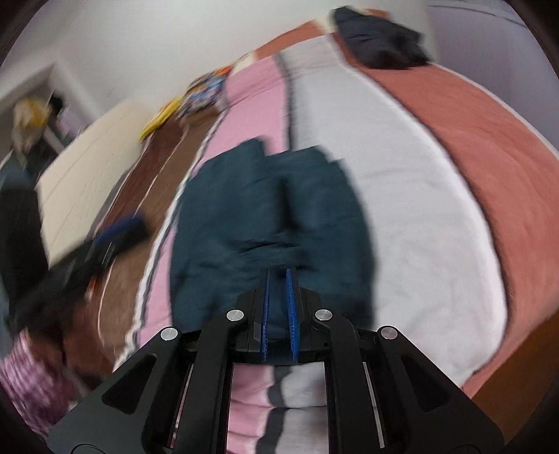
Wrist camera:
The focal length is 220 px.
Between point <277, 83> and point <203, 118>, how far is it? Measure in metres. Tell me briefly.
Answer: Going straight from point <203, 118> to point <277, 83> covers 0.473 m.
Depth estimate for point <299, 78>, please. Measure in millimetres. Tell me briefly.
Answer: The camera sees point <299, 78> at a depth of 882 mm.
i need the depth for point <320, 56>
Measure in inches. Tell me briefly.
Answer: In camera coordinates, point <320, 56> has a depth of 32.0 in.
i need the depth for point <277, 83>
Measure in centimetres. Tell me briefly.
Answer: Looking through the camera, point <277, 83> is about 93.1 cm away.
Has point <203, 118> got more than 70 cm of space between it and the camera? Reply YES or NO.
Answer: YES
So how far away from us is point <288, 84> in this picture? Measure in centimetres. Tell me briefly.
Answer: The range from the camera to point <288, 84> is 87.8 cm.
